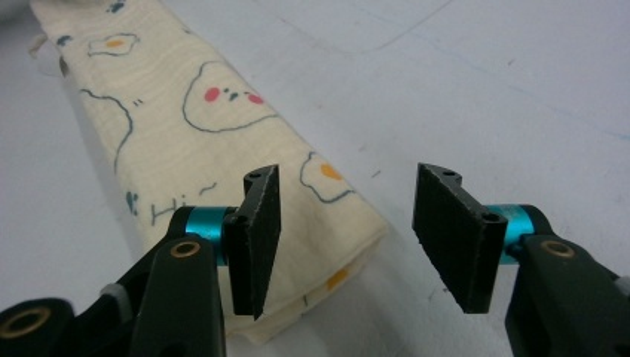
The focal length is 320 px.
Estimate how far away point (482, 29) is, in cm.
16.8
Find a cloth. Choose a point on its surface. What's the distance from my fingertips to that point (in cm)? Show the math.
Where the fingertips would meet: at (339, 203), depth ~ 11.2 cm
Cloth: at (190, 130), depth ~ 14.5 cm
Ahead = object depth - fingertip depth = 14.5 - 11.2 = 3.3 cm
Right of the fingertips ~ -6.4 cm
Down from the fingertips ~ -3.0 cm
Total distance = sqrt(ahead**2 + right**2 + down**2) = sqrt(3.3**2 + (-6.4)**2 + (-3.0)**2) = 7.8 cm
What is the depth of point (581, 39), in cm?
15.1
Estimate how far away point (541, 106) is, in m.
0.14
